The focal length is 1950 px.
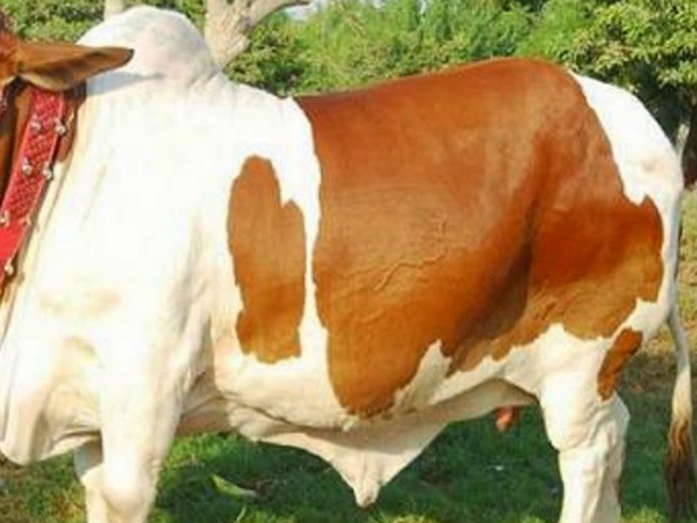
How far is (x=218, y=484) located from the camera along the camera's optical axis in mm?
8335

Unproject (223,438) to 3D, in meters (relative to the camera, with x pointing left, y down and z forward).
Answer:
(0.58, 0.82, 8.98)

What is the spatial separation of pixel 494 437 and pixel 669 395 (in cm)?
149

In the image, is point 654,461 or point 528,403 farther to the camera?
point 654,461

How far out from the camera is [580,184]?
6898 mm

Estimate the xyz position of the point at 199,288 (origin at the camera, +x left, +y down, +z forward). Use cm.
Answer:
(49, 9, 634)

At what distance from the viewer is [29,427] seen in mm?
6483

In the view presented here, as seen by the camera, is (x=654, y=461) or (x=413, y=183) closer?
(x=413, y=183)

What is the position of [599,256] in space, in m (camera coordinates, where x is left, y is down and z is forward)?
(-0.89, -0.02, 6.94)

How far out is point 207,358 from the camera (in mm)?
6450

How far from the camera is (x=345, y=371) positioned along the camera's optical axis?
660cm

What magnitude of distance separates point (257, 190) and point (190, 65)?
1.84 ft

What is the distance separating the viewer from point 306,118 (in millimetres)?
6732

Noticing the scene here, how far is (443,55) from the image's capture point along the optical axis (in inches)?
827

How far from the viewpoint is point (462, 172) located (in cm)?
679

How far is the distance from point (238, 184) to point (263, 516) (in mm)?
1947

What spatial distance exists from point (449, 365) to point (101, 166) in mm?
1400

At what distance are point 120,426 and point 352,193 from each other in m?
1.13

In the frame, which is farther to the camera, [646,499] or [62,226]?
[646,499]

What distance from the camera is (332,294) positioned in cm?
657

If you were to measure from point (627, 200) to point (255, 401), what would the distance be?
1524 millimetres
